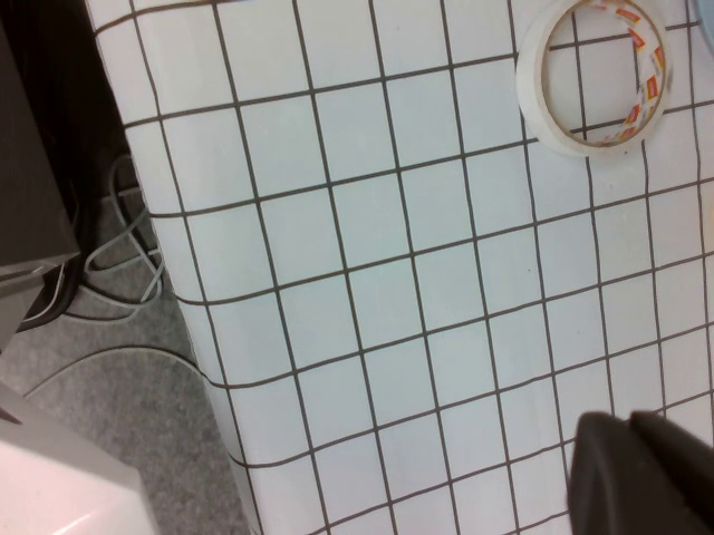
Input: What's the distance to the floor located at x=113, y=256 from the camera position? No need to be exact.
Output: approx. 1200 mm
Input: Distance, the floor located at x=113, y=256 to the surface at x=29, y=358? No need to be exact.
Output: approx. 228 mm
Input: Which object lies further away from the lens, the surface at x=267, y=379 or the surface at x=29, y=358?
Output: the surface at x=29, y=358
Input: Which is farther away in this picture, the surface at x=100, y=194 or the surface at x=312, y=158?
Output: the surface at x=100, y=194
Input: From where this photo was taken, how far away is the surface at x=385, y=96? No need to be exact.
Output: approx. 366 mm
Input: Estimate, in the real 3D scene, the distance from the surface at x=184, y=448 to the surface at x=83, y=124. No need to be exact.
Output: approx. 617 mm
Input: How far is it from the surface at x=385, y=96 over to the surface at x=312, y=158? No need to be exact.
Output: approx. 52 mm
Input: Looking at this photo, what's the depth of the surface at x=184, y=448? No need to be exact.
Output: approx. 1288 mm
